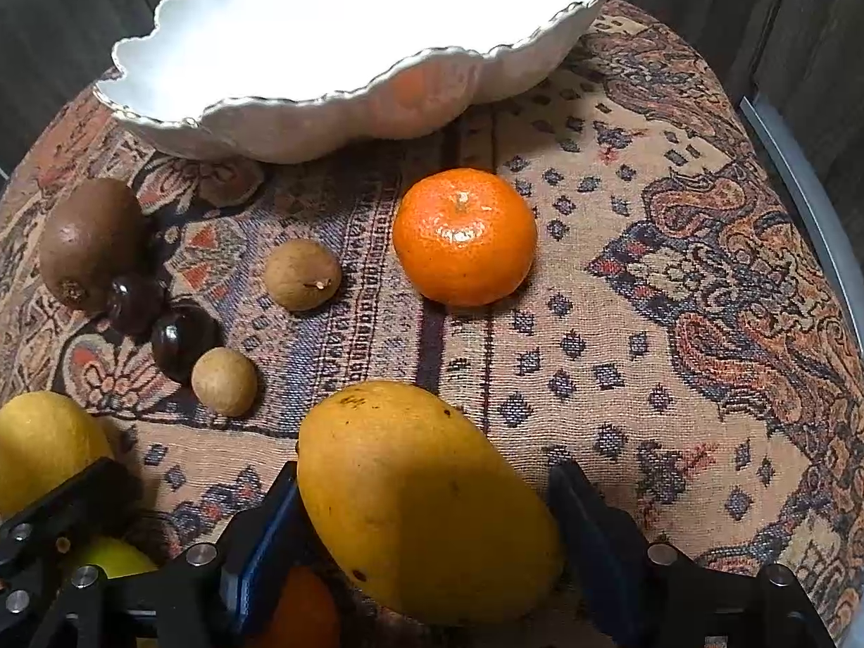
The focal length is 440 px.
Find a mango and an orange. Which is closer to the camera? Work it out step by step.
Mango: at (417, 508), depth ~ 8.7 cm
Orange: at (465, 234), depth ~ 12.1 cm
Comparison: 8.7 < 12.1
Closer: mango
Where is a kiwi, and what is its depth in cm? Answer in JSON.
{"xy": [93, 237], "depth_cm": 13.6}
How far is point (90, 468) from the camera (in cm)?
10.2
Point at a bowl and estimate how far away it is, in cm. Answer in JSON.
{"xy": [374, 31], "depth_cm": 22.2}
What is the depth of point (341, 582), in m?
0.116
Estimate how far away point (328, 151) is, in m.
0.155
